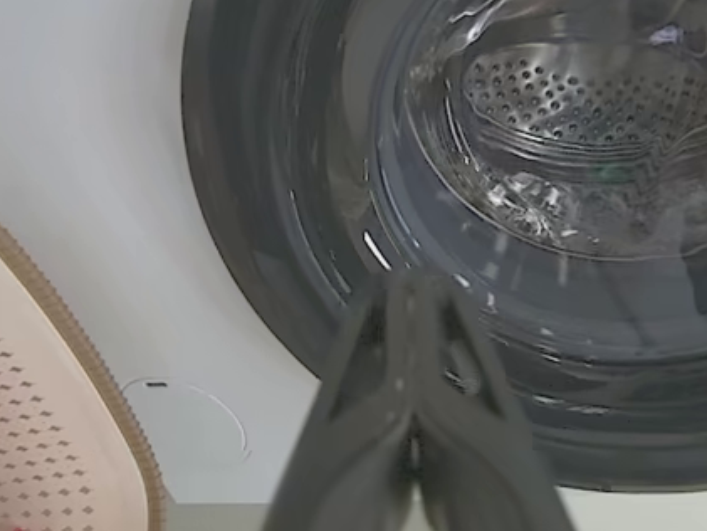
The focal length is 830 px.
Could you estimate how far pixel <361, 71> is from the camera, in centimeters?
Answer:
46.0 cm
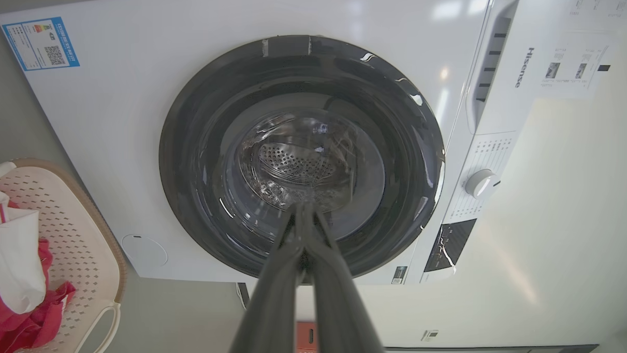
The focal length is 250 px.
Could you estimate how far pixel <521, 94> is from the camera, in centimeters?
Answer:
39.8 cm
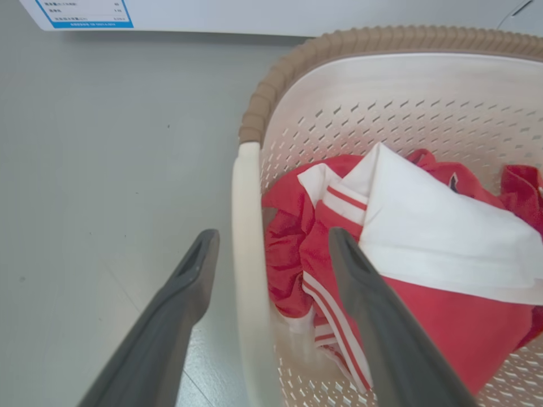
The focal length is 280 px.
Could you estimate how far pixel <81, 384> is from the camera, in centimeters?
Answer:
23.3 cm
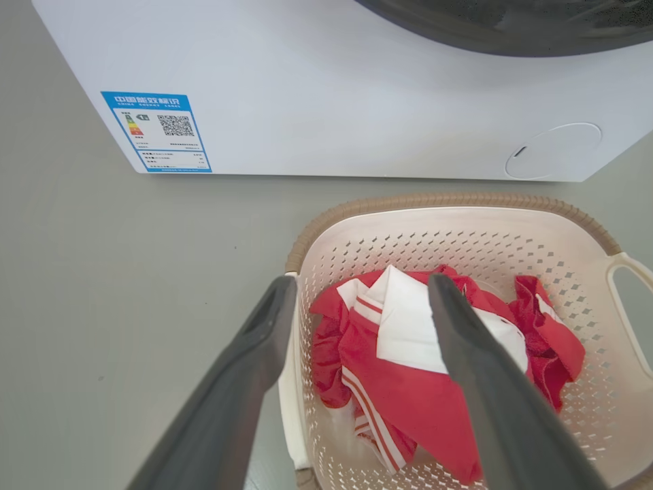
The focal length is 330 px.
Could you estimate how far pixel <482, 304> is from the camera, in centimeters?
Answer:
31.8 cm
